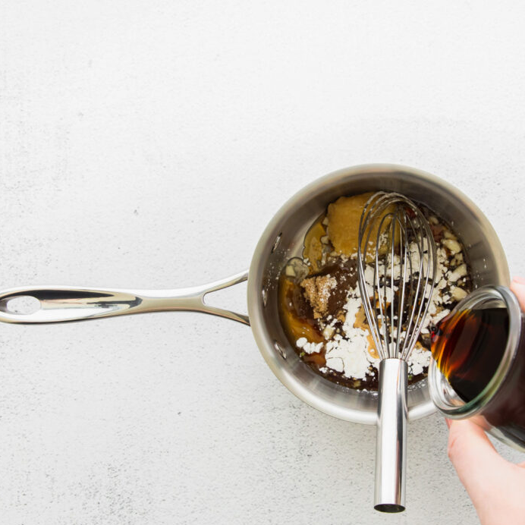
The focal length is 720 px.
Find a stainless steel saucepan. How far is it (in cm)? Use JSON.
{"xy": [268, 275], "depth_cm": 47.2}
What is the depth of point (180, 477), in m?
0.518
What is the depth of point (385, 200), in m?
0.480
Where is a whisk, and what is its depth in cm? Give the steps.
Location: (393, 318)
Endpoints: (390, 512), (395, 193)
Apparent size = sqrt((395 - 390)^2 + (512 - 193)^2) = 319 px
Physical size ≈ 21.4 cm
Depth = focal length * physical size / apparent size = 720 * 21.4 / 319 = 48.3 cm
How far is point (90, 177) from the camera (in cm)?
53.3
